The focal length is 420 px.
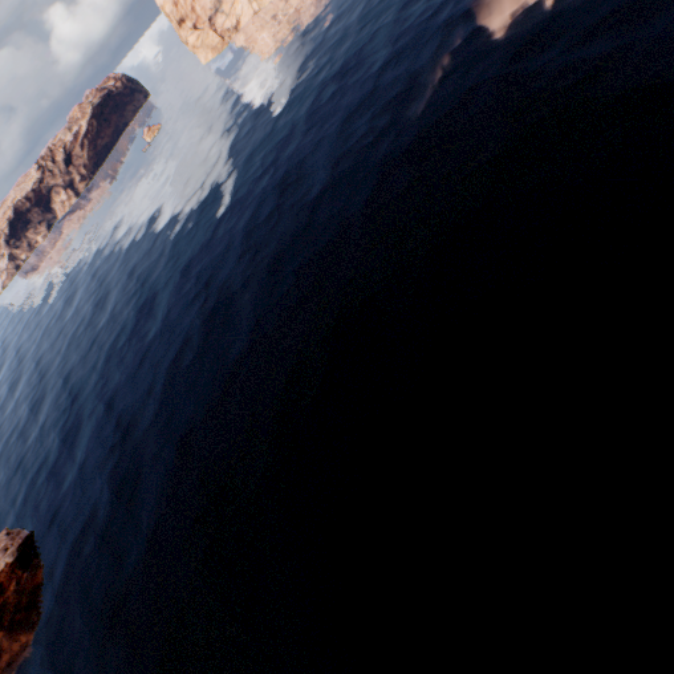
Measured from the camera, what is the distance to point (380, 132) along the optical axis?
1763 inches

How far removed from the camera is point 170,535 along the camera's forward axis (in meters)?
34.6

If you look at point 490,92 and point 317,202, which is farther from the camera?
point 317,202

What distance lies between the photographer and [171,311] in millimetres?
55025

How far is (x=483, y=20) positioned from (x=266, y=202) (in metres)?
30.1

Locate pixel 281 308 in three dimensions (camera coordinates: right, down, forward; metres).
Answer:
(-5.31, -2.76, 40.30)

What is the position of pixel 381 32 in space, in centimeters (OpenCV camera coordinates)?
(590, -4112, 5683)

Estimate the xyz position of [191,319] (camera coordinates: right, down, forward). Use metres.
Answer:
(-17.48, -2.20, 50.47)

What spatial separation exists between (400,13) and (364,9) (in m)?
12.1

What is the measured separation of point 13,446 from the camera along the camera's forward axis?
66.8m

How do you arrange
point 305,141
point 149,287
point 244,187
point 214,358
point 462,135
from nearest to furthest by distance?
point 462,135, point 214,358, point 305,141, point 244,187, point 149,287

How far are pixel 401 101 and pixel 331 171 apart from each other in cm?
1031

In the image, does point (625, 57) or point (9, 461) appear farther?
point (9, 461)

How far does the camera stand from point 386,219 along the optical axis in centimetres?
3718

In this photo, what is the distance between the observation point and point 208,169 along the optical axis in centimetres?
7372

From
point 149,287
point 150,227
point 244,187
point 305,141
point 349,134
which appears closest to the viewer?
point 349,134

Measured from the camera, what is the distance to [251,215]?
54.2 metres

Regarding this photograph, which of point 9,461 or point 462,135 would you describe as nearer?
point 462,135

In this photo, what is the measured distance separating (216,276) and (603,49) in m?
42.3

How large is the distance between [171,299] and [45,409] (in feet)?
99.0

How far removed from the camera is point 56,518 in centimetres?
4749

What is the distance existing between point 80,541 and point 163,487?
1283cm

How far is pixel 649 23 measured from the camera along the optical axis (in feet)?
98.2
